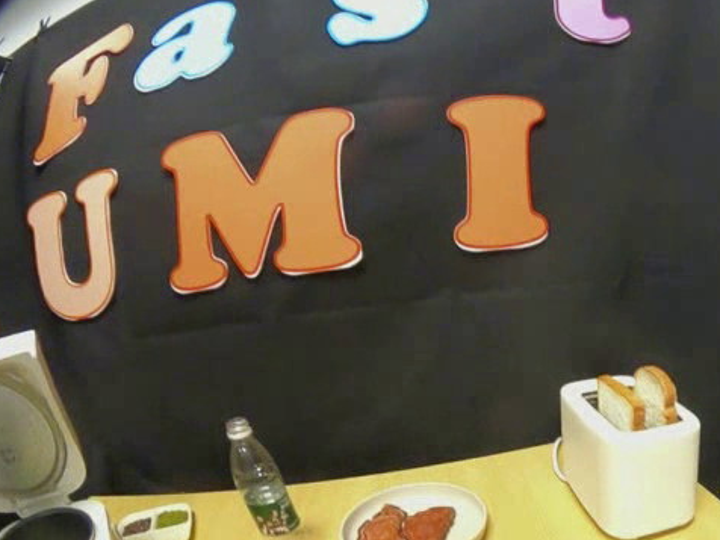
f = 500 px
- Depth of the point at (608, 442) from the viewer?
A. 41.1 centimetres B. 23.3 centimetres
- A
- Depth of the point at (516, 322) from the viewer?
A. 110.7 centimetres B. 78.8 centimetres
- B
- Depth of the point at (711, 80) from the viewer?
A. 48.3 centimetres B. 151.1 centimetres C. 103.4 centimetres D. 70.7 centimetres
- D
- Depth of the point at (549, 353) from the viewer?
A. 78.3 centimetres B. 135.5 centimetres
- A
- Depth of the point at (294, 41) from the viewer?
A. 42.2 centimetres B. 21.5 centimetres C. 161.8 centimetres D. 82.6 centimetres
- D
